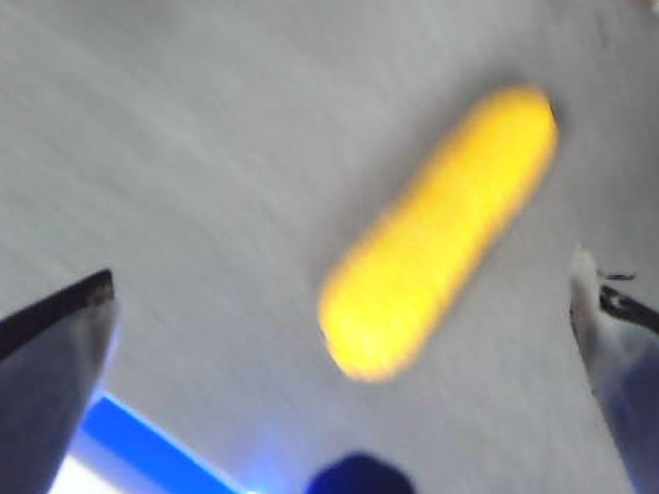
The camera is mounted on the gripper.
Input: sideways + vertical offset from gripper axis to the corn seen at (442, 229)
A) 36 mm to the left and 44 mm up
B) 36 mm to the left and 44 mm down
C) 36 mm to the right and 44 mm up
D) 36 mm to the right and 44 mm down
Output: D
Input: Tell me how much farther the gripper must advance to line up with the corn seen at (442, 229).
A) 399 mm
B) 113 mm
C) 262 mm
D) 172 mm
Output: B
